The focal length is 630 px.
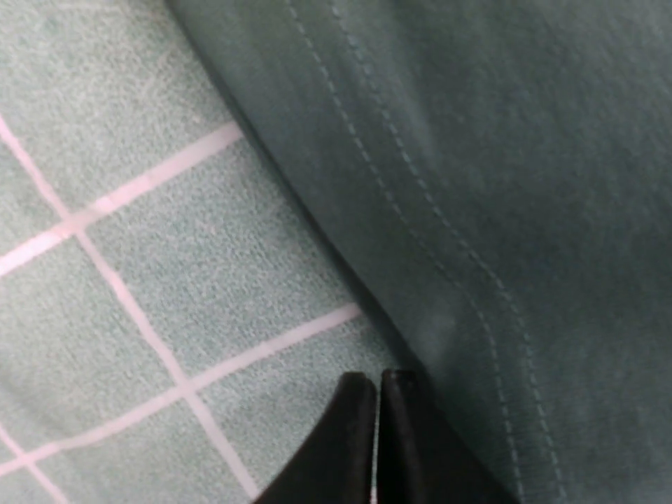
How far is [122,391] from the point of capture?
136 millimetres

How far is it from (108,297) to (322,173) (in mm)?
52

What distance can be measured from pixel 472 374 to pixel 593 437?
0.94 inches

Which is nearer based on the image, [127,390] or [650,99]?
[650,99]

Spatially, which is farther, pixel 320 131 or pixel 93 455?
pixel 93 455

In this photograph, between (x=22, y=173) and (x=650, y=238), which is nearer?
(x=650, y=238)

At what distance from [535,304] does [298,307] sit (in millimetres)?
44

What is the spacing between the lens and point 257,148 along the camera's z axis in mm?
112

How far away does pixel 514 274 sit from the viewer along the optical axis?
4.27 inches

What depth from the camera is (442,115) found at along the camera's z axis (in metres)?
0.102

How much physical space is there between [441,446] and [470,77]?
5.6 centimetres

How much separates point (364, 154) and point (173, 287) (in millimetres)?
47

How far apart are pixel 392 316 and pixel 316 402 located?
0.026m

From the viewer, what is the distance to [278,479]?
0.262 ft

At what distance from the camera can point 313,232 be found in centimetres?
11.6

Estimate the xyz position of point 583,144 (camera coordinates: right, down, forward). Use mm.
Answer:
(39, -17, 98)

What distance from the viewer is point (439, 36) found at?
3.90 inches

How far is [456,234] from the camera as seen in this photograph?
0.108 metres

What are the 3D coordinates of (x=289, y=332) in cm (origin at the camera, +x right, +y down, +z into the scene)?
(-0.9, 1.6, 12.4)

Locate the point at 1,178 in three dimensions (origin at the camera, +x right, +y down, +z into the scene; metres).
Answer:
(-0.064, -0.014, 0.125)

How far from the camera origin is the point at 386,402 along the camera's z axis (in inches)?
4.01
